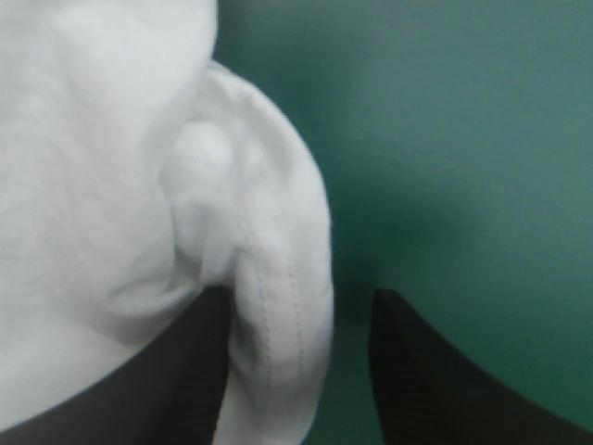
Q: So how far away from us is the spot at [283, 392] in this picture?
A: 11.2 centimetres
Q: Please compute the straight-line distance between the spot at [241, 60] and the spot at [357, 317].
A: 7.9 centimetres
Q: farther from camera: the spot at [241, 60] than the spot at [141, 373]? Write 1 for yes and 0 for no.
A: 1
Q: Camera distance of the spot at [357, 317]?
A: 13.6 centimetres
Q: If I'm looking through this camera, how far away is the spot at [204, 98]?
A: 10.8 centimetres
